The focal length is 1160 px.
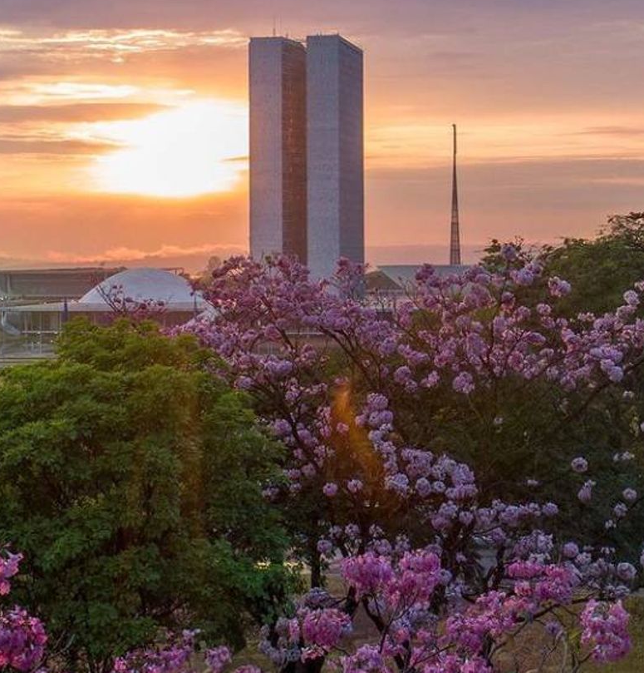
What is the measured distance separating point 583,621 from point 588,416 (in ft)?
41.3

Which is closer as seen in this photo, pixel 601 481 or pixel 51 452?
pixel 51 452

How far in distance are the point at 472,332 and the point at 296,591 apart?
5609mm

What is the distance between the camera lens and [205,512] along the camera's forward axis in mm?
15672

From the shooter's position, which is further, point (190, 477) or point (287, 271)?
point (287, 271)

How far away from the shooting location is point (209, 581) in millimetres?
15028

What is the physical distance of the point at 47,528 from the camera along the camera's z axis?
47.2ft

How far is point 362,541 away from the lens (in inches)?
729

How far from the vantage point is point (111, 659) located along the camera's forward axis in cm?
1448

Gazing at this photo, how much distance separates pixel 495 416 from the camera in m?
18.9

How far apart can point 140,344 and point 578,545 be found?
802cm

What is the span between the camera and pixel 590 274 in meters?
34.6

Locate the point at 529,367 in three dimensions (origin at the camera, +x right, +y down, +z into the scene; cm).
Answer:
(342, 51, 1911)

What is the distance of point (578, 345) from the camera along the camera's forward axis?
1935 centimetres

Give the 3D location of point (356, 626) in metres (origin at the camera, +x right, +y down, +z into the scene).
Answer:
(0.74, 6.28, 25.07)

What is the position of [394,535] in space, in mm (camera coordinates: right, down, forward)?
(1174, 3231, 18841)

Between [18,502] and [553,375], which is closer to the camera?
[18,502]

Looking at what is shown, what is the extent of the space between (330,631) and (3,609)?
661 cm

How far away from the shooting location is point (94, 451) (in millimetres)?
15024

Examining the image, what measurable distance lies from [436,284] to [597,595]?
5870 mm

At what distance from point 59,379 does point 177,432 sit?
173 centimetres
